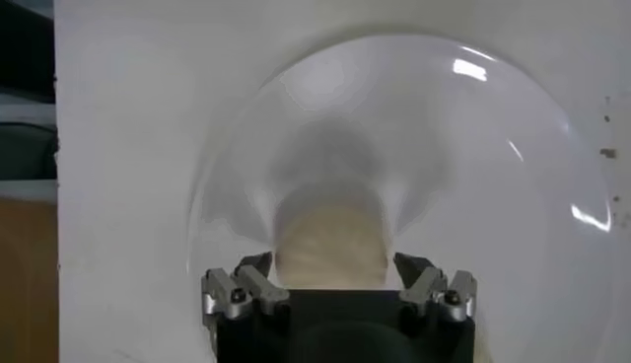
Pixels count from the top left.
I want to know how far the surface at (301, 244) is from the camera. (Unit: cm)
25.9
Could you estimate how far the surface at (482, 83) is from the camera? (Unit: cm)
23.8
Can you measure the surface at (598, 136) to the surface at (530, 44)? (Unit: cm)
9.7
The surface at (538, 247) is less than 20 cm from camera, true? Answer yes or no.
no
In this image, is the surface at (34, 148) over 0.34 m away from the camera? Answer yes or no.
yes
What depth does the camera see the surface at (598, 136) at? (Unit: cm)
27.0
